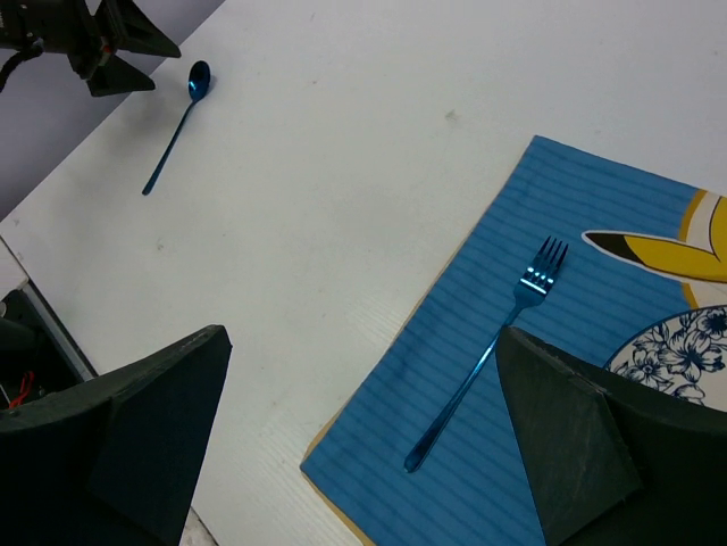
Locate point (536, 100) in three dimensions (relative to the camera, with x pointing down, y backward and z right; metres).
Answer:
(-0.170, -0.442, 0.176)

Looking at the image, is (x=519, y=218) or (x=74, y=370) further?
(x=74, y=370)

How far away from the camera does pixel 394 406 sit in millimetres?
347

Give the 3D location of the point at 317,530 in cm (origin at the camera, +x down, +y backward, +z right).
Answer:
(19.3, -33.0, -3.1)

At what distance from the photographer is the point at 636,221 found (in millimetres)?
357

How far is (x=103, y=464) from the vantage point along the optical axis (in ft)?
0.260

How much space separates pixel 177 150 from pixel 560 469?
591mm

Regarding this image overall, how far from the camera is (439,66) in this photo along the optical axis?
50.3 centimetres

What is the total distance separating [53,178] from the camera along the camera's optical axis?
64.0 cm

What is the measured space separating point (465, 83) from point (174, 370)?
1.523ft

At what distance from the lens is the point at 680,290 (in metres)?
0.325

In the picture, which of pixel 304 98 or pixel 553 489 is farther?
pixel 304 98

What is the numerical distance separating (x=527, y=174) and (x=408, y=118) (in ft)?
0.488

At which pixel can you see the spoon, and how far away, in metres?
[177, 130], 0.595 metres

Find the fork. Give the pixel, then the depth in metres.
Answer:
(536,282), 0.358 metres

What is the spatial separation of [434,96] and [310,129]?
0.476 ft

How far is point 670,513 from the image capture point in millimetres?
64

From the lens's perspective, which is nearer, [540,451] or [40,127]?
[540,451]

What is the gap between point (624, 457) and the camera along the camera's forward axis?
0.074m

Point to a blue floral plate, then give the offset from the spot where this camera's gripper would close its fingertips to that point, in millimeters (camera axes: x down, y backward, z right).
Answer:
(680,347), offset (31, -151, 218)
